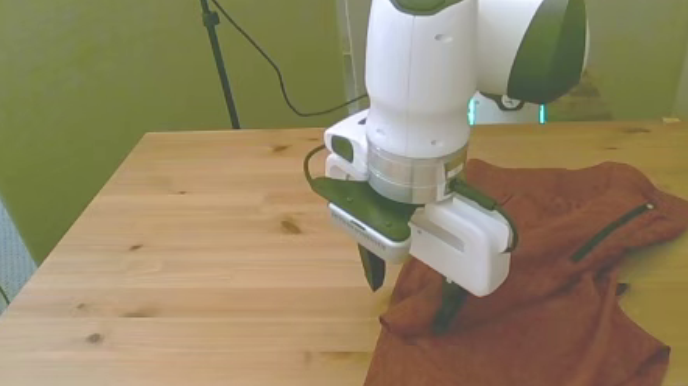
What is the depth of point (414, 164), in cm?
48.1
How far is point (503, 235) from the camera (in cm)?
49.2
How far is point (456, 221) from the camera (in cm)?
50.1
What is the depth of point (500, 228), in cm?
49.0
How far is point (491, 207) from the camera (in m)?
0.49
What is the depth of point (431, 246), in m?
0.54
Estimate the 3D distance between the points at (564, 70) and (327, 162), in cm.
23.4
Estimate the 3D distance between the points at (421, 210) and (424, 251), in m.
0.04
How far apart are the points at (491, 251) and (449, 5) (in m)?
0.20
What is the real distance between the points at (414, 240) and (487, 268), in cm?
7.9
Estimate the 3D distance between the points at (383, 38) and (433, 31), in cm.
3.7
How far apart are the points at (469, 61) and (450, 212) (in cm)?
12.7
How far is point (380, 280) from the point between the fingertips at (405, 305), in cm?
4.0
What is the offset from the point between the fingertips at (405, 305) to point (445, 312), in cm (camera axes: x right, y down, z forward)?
4.0, -0.5, -5.1
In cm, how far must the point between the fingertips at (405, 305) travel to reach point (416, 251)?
11.0
